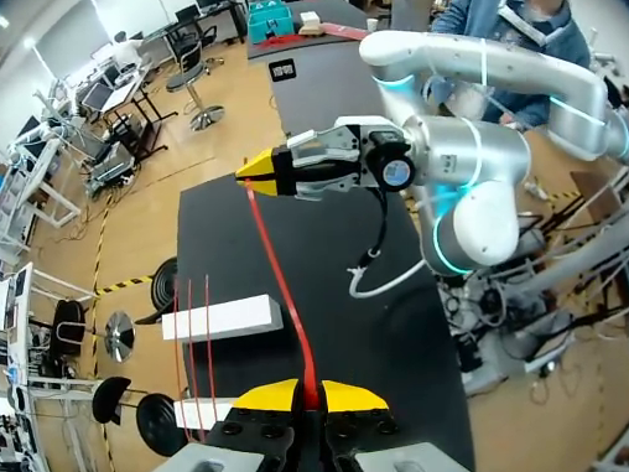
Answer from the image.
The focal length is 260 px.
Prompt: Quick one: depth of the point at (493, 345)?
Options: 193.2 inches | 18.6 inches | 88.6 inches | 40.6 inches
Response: 40.6 inches

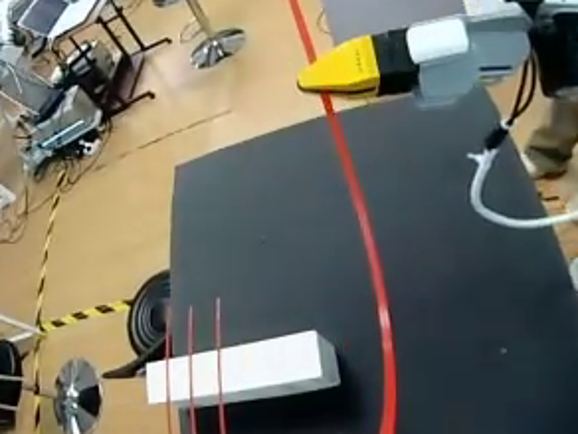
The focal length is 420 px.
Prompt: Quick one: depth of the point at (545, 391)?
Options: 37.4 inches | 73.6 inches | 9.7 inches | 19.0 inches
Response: 19.0 inches

